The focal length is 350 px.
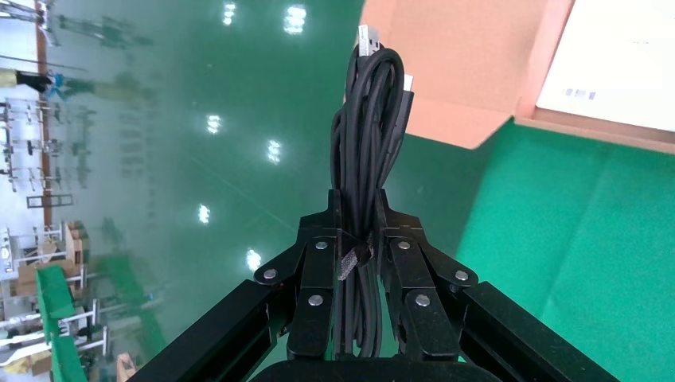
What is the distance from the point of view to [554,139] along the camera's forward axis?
0.370 m

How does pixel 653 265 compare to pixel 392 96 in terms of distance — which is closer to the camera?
pixel 392 96

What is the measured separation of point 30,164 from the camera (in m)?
3.194

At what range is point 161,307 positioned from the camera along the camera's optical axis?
1.262 metres

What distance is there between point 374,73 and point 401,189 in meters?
0.369

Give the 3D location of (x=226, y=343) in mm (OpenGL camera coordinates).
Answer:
(-28, -37, -86)

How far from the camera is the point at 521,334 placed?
0.278 ft

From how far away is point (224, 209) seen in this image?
85.7 centimetres

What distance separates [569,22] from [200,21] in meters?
0.783

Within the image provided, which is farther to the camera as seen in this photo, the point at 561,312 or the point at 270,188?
the point at 270,188

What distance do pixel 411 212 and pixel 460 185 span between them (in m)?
0.082

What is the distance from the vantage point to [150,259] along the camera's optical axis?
1282 millimetres

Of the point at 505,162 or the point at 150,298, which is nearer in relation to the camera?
the point at 505,162

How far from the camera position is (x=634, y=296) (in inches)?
13.38

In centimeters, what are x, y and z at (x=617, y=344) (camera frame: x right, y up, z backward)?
(28.7, -15.3, -35.3)

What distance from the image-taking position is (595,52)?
336mm

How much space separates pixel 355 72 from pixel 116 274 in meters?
1.879

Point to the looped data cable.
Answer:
(368, 142)
